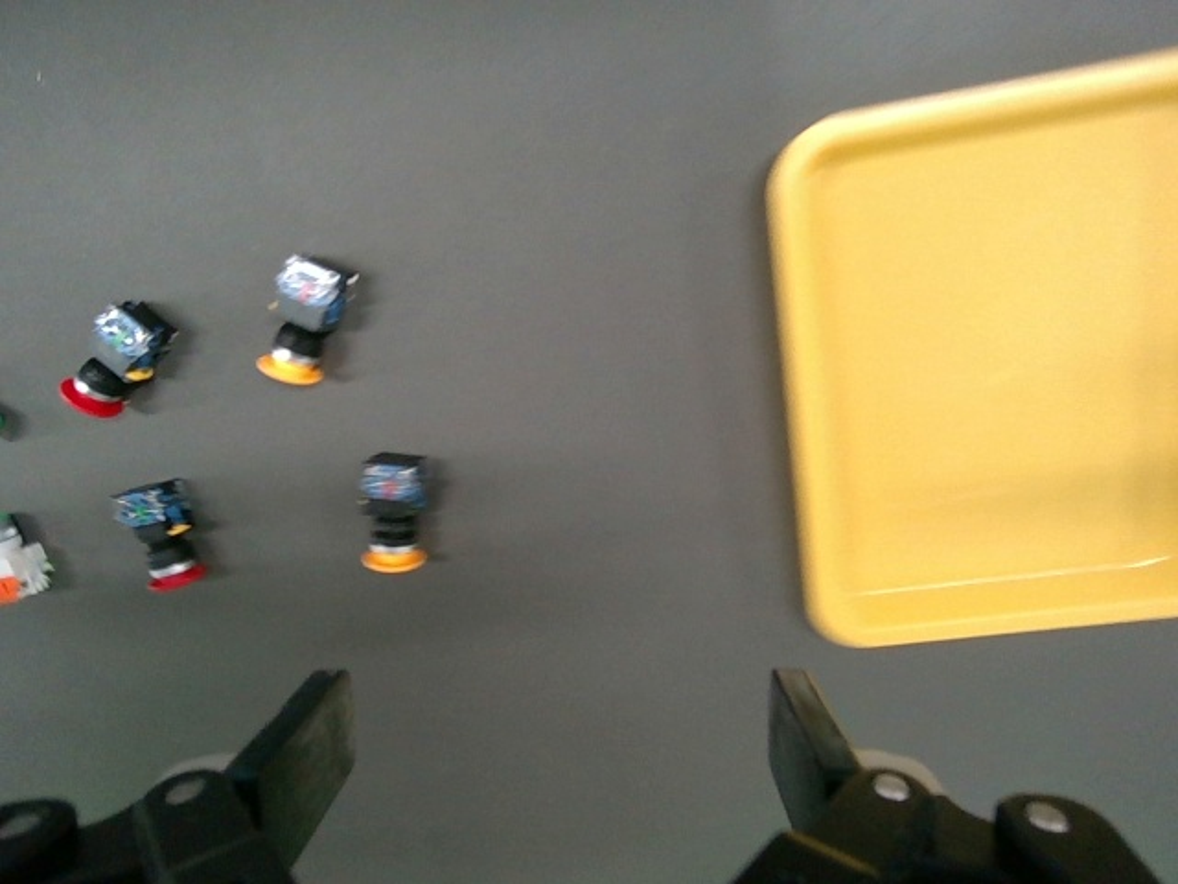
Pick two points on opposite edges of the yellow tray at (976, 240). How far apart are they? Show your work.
True size: about 33.6 cm
Opposite edges: (968, 90), (1021, 631)
Size in the image = sqrt((1021 - 968)^2 + (631 - 90)^2) = 544 px
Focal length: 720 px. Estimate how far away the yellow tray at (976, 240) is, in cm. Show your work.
Distance = focal length * true size / size in the image = 720 * 33.6 / 544 = 44.5 cm
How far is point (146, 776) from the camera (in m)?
0.614
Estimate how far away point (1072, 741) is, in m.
0.520
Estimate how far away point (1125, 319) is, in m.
0.427
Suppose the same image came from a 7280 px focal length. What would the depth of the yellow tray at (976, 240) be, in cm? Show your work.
Distance = focal length * true size / size in the image = 7280 * 33.6 / 544 = 449.6 cm
